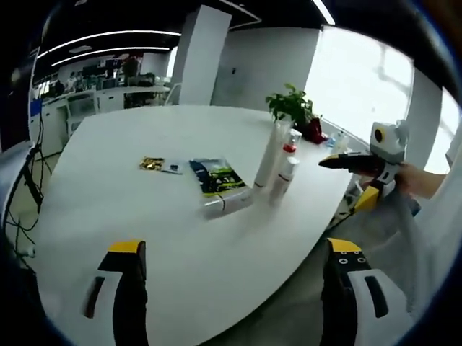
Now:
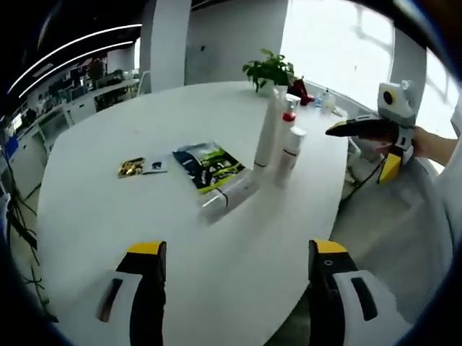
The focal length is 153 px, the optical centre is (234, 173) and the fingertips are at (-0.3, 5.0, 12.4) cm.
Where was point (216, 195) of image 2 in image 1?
[217, 200]
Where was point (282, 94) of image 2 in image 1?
[284, 128]
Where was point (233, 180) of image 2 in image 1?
[234, 192]
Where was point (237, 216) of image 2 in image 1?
[231, 219]
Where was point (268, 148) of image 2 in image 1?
[267, 172]
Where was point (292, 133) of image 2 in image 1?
[288, 162]
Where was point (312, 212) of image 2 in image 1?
[295, 230]
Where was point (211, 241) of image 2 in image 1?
[205, 232]
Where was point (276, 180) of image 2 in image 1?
[269, 199]
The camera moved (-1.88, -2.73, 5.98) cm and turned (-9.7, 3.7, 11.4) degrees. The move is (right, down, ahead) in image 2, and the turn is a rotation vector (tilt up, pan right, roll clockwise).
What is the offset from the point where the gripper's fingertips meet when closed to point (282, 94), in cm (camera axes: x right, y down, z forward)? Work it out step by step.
Match in image 1: (284, 128)
Lens distortion: too large to triangulate
Depth ≈ 22.1 cm
Right of the camera ≈ 8.0 cm
Down from the camera ≈ -13.1 cm
Offset = (right, down, depth) - fingertips = (8.0, -13.1, 22.1) - (-0.3, 5.0, 12.4) = (8.3, -18.1, 9.7) cm
Is that point where the fingertips would close? no
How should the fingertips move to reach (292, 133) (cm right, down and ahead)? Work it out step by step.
Match in image 1: (288, 162)
Lens distortion: too large to triangulate
Depth ≈ 23.8 cm
Right of the camera ≈ 9.8 cm
Down from the camera ≈ -6.6 cm
Offset = (right, down, depth) - fingertips = (9.8, -6.6, 23.8) - (-0.3, 5.0, 12.4) = (10.1, -11.6, 11.4) cm
Is that point where the fingertips would close? no
